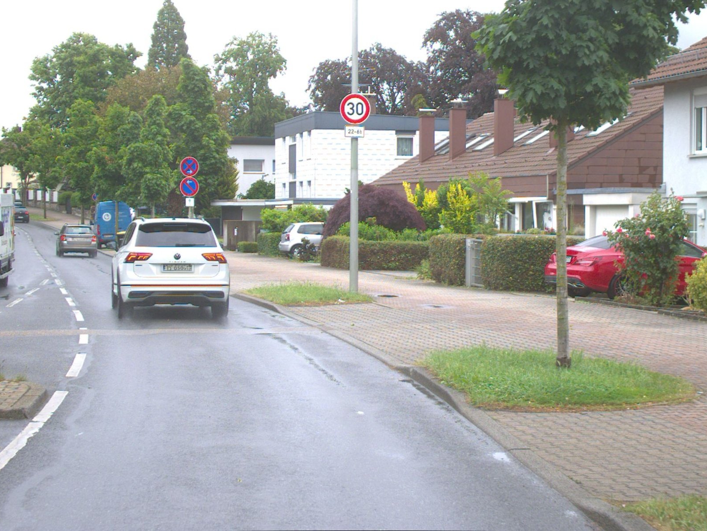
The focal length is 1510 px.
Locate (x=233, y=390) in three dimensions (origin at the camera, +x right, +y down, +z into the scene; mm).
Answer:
(-1147, 1186, 14469)

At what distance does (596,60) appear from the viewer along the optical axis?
14.4m

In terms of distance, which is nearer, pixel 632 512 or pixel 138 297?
pixel 632 512

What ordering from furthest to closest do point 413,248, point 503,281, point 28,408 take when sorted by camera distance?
point 413,248
point 503,281
point 28,408

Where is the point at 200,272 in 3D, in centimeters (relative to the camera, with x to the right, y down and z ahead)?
(-241, 11, 2391)

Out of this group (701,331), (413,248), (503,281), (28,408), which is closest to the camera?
(28,408)

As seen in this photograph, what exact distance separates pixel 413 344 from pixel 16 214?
17.9 m

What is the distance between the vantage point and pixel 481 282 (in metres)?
34.4

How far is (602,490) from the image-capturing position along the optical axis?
9.11m

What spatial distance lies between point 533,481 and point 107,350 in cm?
967

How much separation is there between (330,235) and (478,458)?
47869 millimetres

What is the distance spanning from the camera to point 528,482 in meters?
9.48

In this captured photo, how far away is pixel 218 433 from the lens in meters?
11.6

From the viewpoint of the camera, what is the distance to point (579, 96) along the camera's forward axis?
14.7 m

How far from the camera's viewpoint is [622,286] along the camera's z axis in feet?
96.6

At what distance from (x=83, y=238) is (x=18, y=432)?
55068mm

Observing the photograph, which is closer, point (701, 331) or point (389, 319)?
point (701, 331)

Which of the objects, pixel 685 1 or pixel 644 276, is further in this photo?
pixel 644 276

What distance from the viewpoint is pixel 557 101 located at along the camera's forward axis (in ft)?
47.1

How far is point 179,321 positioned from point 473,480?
47.4 feet

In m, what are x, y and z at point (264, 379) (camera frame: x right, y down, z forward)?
(-0.90, 1.14, 15.29)

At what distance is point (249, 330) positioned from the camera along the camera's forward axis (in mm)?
21976

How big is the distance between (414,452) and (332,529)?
115 inches
